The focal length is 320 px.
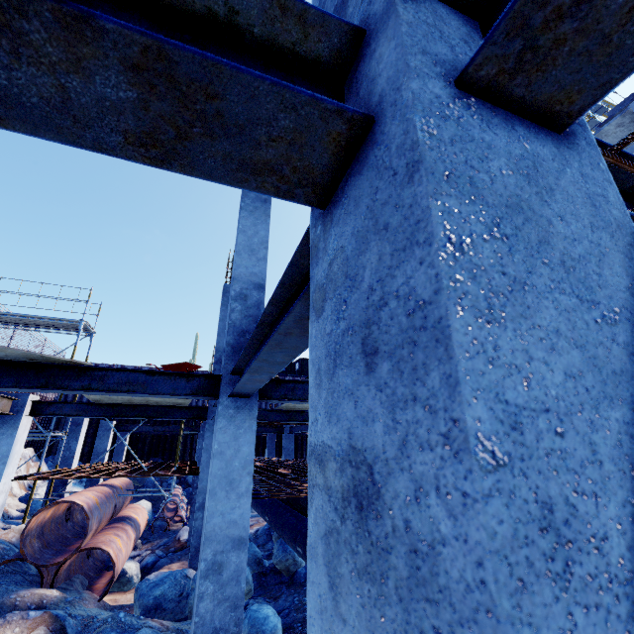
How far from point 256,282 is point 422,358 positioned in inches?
222

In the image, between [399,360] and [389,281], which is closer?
[399,360]

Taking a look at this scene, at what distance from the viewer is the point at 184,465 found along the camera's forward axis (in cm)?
1381

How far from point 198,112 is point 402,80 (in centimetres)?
46

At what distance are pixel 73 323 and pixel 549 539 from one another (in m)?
14.8

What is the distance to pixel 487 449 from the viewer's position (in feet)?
1.26

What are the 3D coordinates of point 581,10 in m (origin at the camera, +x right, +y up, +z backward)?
(0.47, 0.54, -0.56)

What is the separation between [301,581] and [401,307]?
9.61 metres

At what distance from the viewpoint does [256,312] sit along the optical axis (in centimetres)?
571

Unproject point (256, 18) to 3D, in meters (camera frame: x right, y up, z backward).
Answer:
(-0.17, 0.81, -0.86)

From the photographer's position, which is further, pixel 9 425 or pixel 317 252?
pixel 9 425

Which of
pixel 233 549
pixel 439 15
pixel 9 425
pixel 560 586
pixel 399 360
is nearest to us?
pixel 560 586

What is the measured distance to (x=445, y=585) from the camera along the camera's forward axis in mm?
386

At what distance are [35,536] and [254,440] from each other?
23.2ft

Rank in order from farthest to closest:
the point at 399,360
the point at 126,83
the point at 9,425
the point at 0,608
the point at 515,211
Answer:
the point at 9,425, the point at 0,608, the point at 126,83, the point at 515,211, the point at 399,360

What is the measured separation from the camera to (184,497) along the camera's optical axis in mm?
19594

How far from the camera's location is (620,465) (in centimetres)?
45

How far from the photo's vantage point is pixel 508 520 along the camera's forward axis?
0.36 m

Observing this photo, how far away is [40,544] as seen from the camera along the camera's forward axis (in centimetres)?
759

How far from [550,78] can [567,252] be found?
1.26 ft

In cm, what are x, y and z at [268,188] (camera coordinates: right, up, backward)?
(-14, 39, -95)

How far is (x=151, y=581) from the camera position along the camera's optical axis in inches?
304

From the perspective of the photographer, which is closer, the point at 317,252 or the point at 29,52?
the point at 29,52
